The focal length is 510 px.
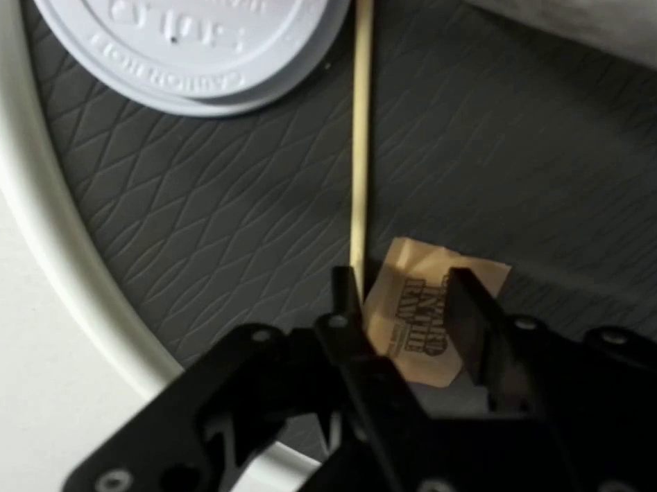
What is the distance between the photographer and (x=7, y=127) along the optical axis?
15.0cm

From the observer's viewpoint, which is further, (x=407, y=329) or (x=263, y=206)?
(x=407, y=329)

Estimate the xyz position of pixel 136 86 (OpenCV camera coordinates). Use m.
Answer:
(-0.057, -0.047, 0.148)

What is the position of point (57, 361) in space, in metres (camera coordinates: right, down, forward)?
(-0.115, 0.049, 0.212)

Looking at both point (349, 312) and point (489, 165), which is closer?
point (349, 312)

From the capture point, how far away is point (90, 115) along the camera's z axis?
157mm

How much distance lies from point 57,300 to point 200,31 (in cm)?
12.7

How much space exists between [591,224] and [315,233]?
10.5cm

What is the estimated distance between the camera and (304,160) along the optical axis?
0.564ft

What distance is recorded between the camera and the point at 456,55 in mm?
164

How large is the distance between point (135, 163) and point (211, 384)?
0.308 feet

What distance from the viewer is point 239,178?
17.2 cm

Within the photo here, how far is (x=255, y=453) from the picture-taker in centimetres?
11.5

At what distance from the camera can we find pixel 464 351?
0.500ft

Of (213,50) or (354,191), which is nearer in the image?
(213,50)

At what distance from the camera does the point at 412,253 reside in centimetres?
18.9

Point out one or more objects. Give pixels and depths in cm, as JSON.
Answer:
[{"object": "thin pale wooden stick", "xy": [361, 149], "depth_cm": 17.0}, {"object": "brown sugar packet", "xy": [415, 356], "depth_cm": 20.8}]

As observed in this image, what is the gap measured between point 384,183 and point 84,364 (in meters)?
0.15
